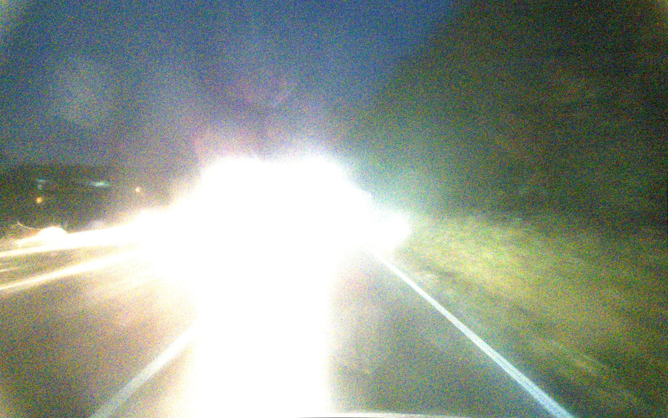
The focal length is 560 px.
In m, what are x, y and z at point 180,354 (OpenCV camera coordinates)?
(-1.68, 1.50, 5.93)

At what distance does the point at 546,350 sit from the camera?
20.3 feet

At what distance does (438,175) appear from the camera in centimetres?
3124

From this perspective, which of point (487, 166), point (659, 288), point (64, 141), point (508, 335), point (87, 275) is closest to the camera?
point (508, 335)

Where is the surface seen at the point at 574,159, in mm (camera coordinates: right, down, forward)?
(6624, -1235, 15834)

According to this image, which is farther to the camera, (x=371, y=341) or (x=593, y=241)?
(x=593, y=241)

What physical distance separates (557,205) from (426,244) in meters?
5.03

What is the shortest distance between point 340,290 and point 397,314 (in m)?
2.39

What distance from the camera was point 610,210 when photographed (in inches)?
562

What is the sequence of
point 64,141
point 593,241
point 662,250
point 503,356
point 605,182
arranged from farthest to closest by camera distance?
point 64,141
point 605,182
point 593,241
point 662,250
point 503,356

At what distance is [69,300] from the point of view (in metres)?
9.33

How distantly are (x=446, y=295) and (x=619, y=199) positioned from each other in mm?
6941

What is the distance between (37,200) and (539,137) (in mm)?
51871

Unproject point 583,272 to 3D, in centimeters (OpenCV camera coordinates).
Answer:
(438, 114, 1009)

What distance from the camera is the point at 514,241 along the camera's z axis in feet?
48.1

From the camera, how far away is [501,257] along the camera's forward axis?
13699mm

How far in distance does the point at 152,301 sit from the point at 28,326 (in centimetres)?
224

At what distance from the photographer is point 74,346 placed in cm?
605

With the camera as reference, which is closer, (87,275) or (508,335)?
(508,335)

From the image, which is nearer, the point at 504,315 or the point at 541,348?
the point at 541,348

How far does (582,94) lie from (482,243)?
4.70m

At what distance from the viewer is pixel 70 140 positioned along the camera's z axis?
32.1 metres

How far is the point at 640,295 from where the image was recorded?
7934 mm
